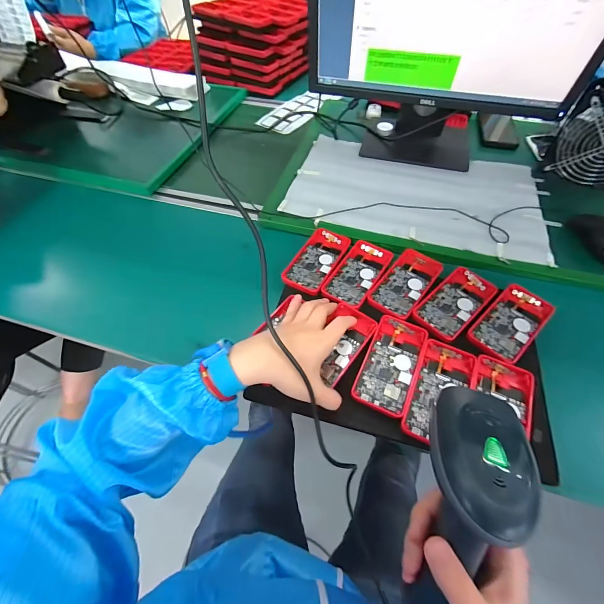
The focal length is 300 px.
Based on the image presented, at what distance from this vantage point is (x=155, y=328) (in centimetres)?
88.5

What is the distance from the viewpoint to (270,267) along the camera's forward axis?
558 millimetres

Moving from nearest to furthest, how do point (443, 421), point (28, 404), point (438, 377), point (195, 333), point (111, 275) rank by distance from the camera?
point (443, 421)
point (438, 377)
point (111, 275)
point (195, 333)
point (28, 404)

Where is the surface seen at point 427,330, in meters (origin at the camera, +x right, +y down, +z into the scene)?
(0.165, 0.038, 0.401)

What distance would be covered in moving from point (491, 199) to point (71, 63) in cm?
132.9

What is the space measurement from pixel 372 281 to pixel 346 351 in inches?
4.76

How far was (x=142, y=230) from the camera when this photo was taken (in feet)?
2.74

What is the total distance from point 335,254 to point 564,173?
480mm

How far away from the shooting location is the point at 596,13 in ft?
1.43

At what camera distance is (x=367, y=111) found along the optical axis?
0.75m

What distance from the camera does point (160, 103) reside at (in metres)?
0.81

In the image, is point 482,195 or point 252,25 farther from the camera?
point 252,25

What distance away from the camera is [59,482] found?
0.24 m

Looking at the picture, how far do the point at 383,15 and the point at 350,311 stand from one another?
1.625 feet

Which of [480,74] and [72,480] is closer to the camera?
[72,480]

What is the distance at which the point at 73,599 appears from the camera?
0.20 metres

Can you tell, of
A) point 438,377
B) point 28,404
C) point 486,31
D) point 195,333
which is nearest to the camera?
point 438,377

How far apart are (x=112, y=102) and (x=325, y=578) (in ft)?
3.76

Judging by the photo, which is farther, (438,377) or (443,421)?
(438,377)

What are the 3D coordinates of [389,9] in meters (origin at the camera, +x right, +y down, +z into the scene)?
(0.142, -0.474, 0.494)

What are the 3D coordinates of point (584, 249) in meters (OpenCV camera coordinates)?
(0.458, -0.085, 0.494)

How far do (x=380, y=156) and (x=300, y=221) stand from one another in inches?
10.26

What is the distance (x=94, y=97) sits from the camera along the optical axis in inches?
31.76
